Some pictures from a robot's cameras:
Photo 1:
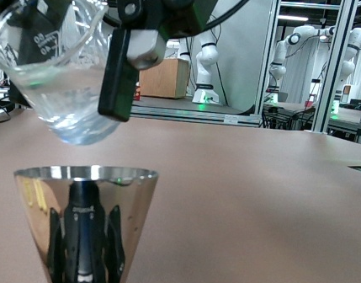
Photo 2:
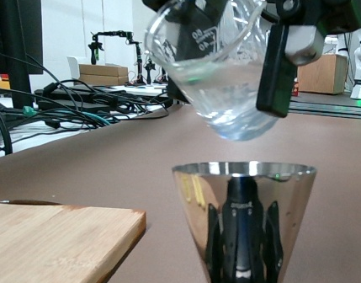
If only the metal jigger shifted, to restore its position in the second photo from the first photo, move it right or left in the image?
right

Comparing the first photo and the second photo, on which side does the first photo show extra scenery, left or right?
right

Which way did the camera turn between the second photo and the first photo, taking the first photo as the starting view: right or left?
left

